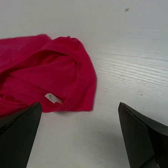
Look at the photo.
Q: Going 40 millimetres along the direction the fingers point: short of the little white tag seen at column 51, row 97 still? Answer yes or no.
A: Yes
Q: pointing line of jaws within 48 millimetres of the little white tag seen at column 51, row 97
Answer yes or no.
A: No
